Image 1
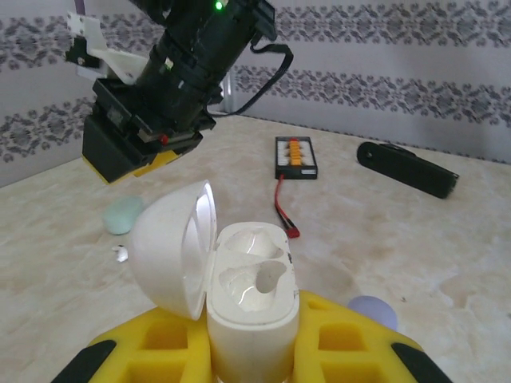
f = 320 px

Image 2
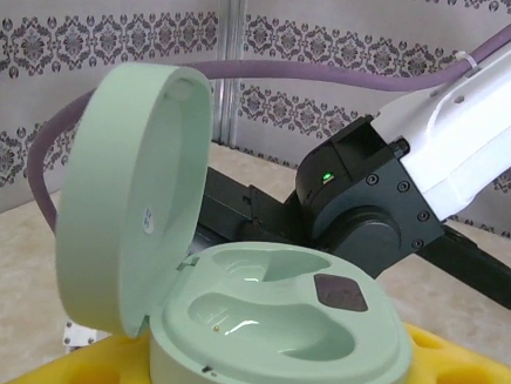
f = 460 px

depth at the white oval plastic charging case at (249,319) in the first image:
6.1 centimetres.
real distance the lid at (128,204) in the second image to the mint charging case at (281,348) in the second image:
3.2 centimetres.
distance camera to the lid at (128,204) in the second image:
6.6 centimetres.
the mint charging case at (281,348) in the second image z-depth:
7.3 centimetres.
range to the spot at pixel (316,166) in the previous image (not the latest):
49.4 centimetres.
